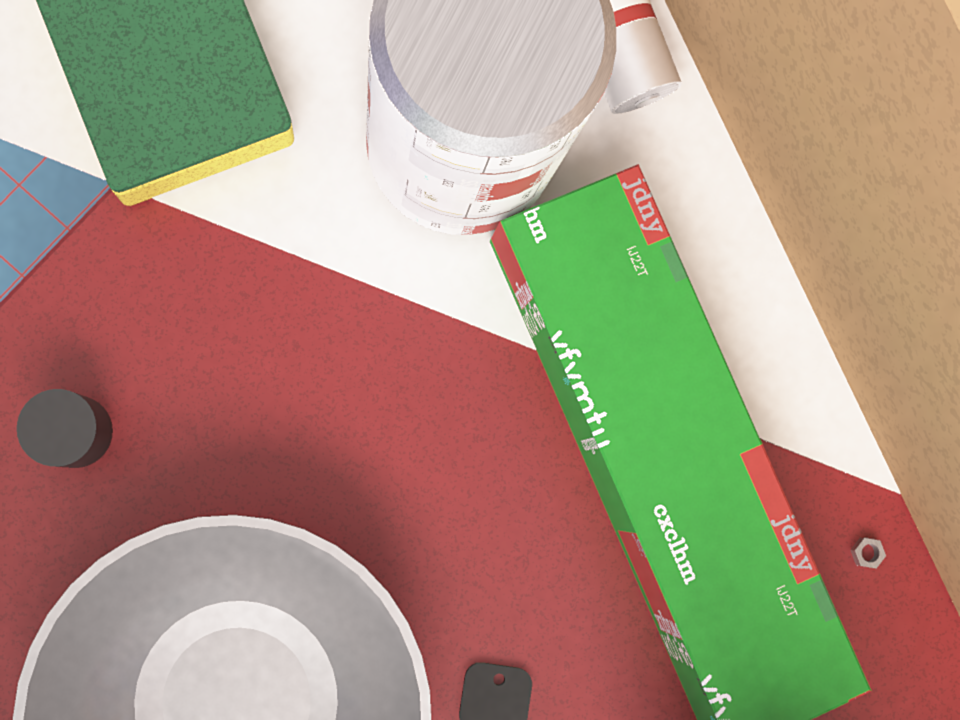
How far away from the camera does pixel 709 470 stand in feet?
1.46

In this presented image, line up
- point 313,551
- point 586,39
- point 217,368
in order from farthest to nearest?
1. point 217,368
2. point 313,551
3. point 586,39

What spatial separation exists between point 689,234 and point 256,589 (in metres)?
0.19

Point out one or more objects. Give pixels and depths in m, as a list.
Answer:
- battery (639, 59): 0.468 m
- can (480, 102): 0.364 m

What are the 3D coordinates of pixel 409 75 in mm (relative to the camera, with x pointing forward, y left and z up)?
(363, 18, 74)

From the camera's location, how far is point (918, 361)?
427mm

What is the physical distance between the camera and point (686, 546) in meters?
0.44

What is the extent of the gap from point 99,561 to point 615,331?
0.572ft

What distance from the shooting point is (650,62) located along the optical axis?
46.9cm

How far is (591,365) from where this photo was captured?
44.4cm

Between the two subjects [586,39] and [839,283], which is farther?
[839,283]

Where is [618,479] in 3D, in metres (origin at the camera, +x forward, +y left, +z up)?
(0.441, -0.044, -0.038)

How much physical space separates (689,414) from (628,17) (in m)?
0.14

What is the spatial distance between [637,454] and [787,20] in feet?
0.46

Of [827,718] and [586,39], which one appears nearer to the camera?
[586,39]

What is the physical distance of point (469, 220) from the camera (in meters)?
0.45

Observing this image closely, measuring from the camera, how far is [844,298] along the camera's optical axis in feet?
1.51

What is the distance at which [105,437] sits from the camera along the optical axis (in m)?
0.46
